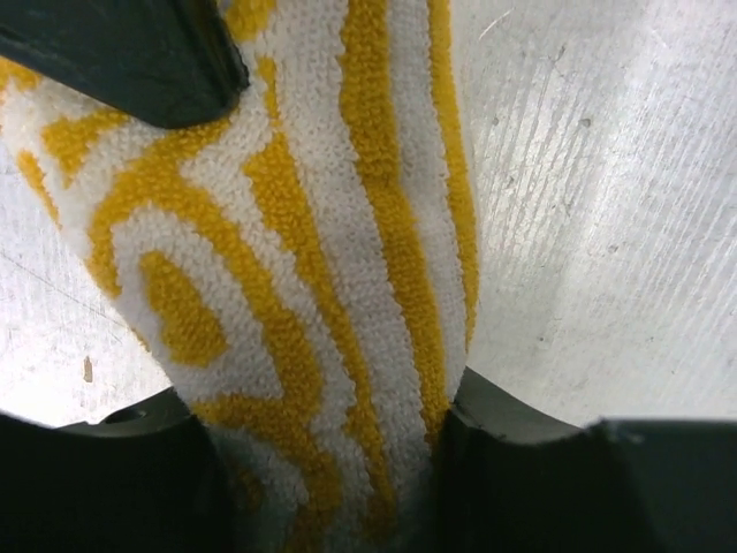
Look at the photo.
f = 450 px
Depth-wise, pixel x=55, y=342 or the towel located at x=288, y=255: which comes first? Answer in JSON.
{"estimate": "towel located at x=288, y=255"}
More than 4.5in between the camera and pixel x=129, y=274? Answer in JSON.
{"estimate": false}
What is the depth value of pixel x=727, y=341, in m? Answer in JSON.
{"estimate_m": 0.148}
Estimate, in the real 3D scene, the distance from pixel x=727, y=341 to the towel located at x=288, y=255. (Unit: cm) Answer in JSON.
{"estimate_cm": 15.6}
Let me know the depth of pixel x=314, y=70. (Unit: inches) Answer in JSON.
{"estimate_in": 2.4}
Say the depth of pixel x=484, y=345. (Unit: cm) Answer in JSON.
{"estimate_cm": 15.6}
